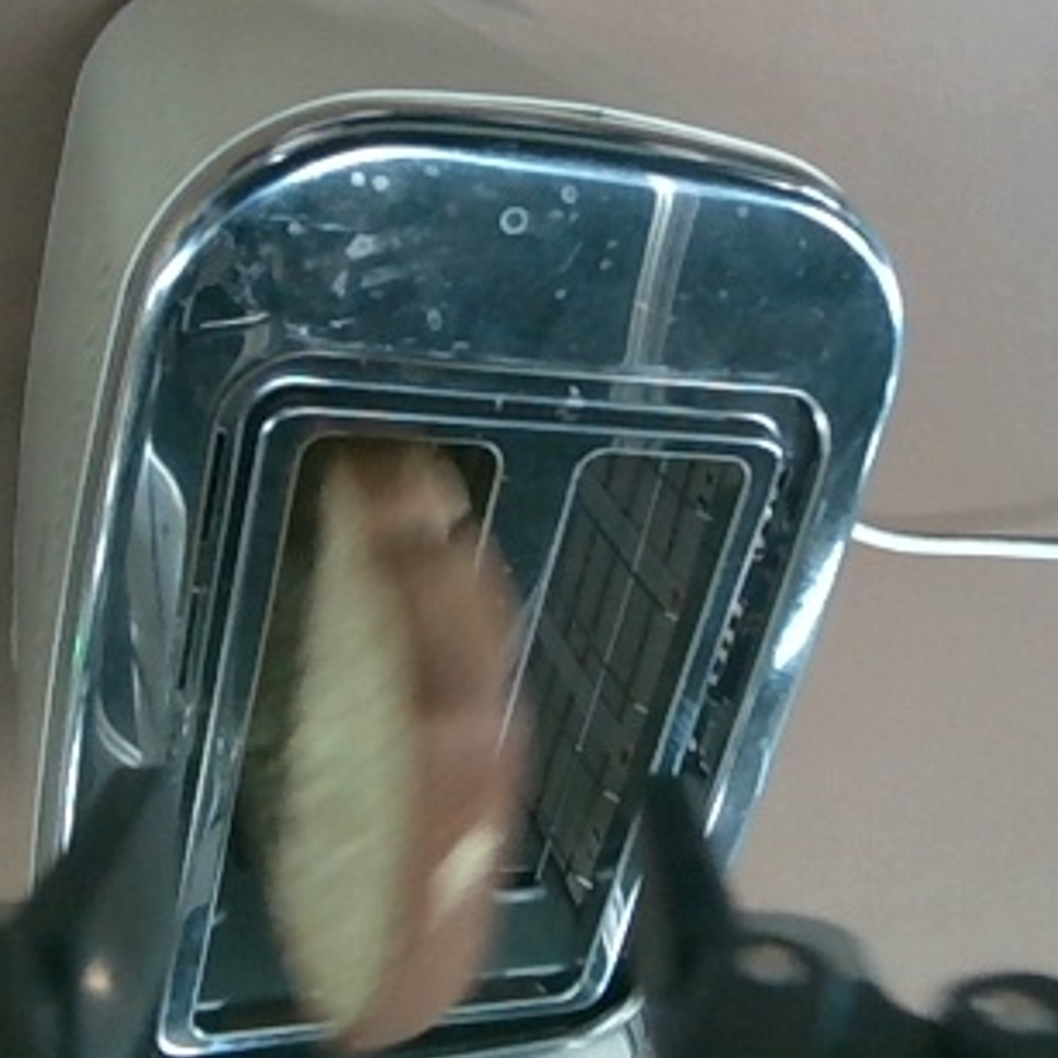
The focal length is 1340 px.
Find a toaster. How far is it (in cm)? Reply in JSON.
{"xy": [732, 315], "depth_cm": 24.2}
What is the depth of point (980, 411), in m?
0.524
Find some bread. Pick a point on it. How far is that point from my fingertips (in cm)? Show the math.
Where the fingertips would meet: at (413, 842), depth ≈ 16.4 cm
Bread: at (373, 732), depth ≈ 23.3 cm
Forward = object depth − fingertip depth = 23.3 − 16.4 = 6.9 cm
Right of the fingertips ≈ -1.1 cm
Down from the fingertips ≈ 0.6 cm
Total distance = √(forward² + right² + down²) = √(6.9² + (-1.1)² + 0.6²) = 7.0 cm
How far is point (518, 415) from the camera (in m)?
0.237
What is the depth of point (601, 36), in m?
0.408
